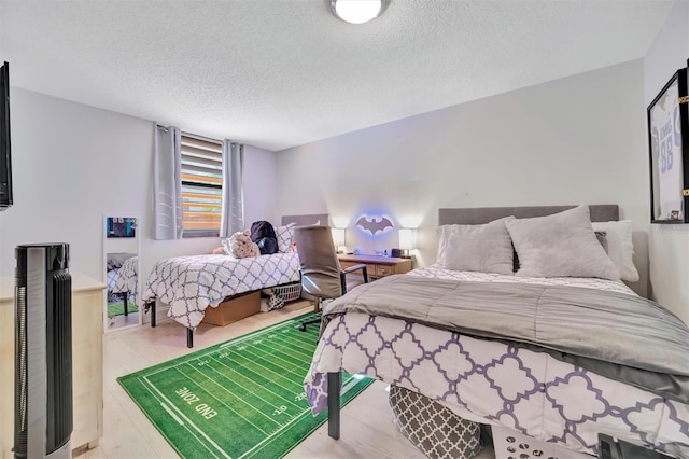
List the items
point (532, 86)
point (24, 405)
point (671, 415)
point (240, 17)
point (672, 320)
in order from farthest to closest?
1. point (532, 86)
2. point (240, 17)
3. point (672, 320)
4. point (24, 405)
5. point (671, 415)

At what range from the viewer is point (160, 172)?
344cm

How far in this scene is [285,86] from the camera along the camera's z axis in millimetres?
2590

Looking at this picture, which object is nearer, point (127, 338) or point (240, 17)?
point (240, 17)

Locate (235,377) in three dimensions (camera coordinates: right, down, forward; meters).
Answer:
(-0.80, 1.08, 2.04)

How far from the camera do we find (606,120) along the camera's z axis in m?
2.35

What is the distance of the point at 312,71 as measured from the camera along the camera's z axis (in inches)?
92.3

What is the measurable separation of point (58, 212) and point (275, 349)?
8.25 feet

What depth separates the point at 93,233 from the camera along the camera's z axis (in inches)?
117

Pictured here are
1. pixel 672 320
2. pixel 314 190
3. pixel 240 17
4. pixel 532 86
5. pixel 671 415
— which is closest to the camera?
pixel 671 415

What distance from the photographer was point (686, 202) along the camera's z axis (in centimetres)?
145

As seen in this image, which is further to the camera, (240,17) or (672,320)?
(240,17)

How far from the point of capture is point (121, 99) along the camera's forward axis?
2.78 metres

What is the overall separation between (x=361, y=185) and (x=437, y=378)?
302cm

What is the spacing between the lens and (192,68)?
7.42 ft

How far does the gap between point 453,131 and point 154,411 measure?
3.48 meters

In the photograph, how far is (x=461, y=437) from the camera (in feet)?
3.97

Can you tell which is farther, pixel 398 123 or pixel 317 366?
pixel 398 123

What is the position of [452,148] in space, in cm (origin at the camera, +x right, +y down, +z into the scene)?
(120, -90, 311)

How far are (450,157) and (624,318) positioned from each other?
243cm

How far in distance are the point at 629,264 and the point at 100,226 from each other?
15.7ft

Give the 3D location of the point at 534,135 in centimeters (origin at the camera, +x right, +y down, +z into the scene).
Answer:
(180, -89, 266)

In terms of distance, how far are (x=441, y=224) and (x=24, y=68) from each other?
3.92 meters
